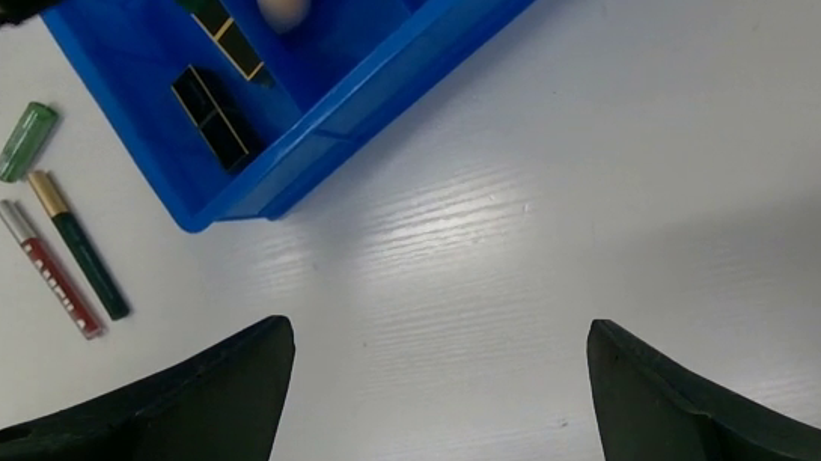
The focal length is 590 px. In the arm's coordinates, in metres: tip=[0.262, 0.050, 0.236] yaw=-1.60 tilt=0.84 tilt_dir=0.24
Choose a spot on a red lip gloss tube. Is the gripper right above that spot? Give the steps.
Red lip gloss tube: at (33, 247)
Spot straight below the gripper: (558, 261)
Gap right in the image: about -0.403 m
Gap up in the image: about 0.002 m
Image right, in the arm's axes = (cos(yaw), sin(yaw)) = (cos(-1.60), sin(-1.60)) = (-0.029, -1.000)
Image up, in the arm's axes = (-sin(yaw), cos(yaw)) = (1.000, -0.029)
Move = gap right * image right + gap up * image up = -0.403 * (-0.029, -1.000) + 0.002 * (1.000, -0.029) = (0.014, 0.403) m
Target = tip + move = (0.262, 0.050) + (0.014, 0.403) = (0.276, 0.453) m
Distance to move = sqrt(0.014^2 + 0.403^2) = 0.403 m
Lined up (within 0.02 m)? 0.403 >= 0.02, so no
